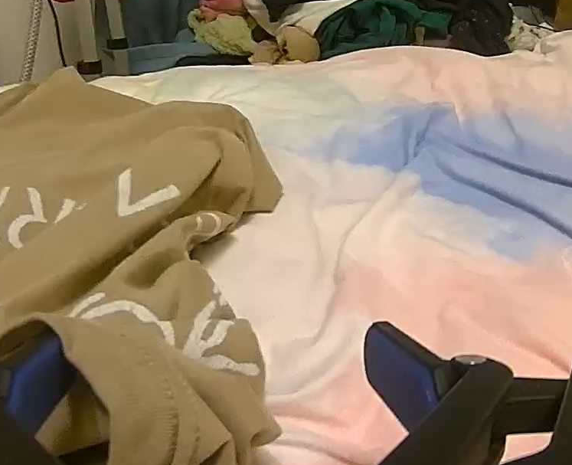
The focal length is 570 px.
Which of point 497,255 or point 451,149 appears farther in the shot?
point 451,149

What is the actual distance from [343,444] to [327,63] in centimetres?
48.1

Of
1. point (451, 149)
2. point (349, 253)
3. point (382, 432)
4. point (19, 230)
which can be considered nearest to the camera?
point (382, 432)

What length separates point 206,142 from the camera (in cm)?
34.7

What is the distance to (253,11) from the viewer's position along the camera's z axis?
123.0cm

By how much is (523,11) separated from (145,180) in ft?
4.90

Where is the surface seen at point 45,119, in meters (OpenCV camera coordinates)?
(-0.197, -0.092, 0.434)

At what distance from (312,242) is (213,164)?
3.07 inches

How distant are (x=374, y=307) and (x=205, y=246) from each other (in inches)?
4.42

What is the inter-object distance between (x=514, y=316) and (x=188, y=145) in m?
0.21

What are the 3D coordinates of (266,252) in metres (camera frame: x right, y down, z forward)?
(-0.012, 0.012, 0.343)

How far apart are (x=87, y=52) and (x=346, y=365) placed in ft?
3.17

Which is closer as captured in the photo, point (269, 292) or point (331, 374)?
point (331, 374)

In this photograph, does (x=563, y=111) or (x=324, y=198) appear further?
(x=563, y=111)

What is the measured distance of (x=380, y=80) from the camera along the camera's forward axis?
0.57 meters

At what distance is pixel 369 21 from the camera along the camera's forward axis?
112.7cm

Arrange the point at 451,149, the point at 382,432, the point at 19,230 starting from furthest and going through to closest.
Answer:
the point at 451,149
the point at 19,230
the point at 382,432

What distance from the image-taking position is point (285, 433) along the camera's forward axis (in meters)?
0.23

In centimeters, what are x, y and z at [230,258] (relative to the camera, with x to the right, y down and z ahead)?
(-3.3, 1.5, 33.8)

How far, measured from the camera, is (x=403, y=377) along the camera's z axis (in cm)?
11.2

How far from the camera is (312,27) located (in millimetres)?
1147

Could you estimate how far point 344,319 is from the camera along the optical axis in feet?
0.96

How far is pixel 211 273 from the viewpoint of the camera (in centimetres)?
32.6
